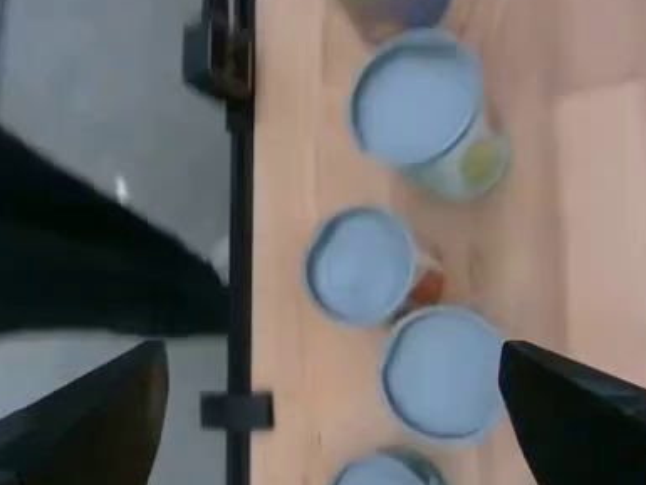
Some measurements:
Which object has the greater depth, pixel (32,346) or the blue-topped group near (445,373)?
pixel (32,346)
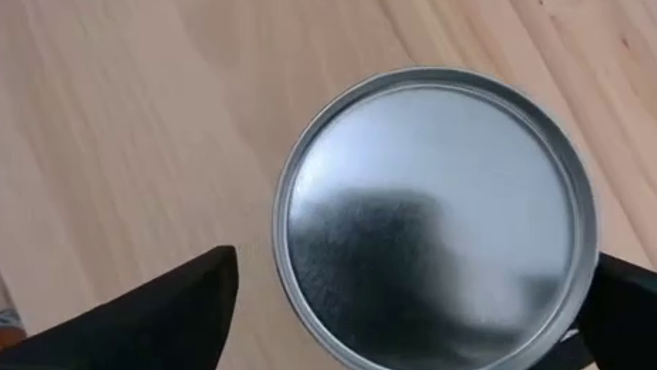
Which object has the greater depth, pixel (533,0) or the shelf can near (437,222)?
pixel (533,0)
